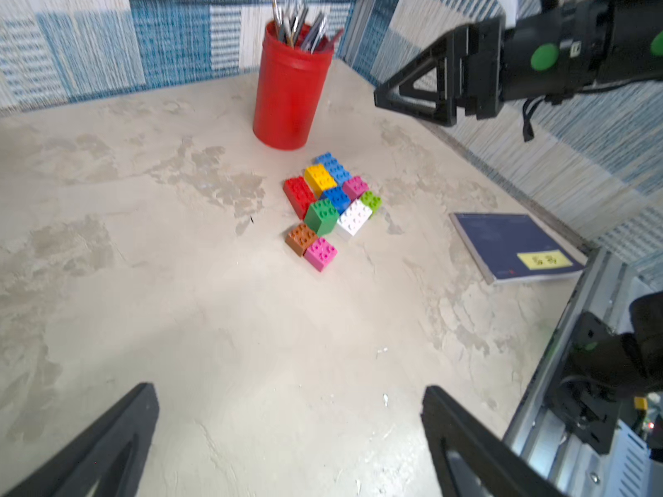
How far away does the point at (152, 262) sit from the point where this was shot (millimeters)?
approx. 301 mm

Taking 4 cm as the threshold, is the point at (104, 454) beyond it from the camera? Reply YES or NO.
YES

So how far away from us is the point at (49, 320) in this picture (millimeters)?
approx. 239 mm

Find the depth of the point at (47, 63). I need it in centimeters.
approx. 35.4 cm

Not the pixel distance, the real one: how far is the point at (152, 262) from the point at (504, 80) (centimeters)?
approx. 38.3 cm

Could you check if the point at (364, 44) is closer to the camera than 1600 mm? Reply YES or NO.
YES

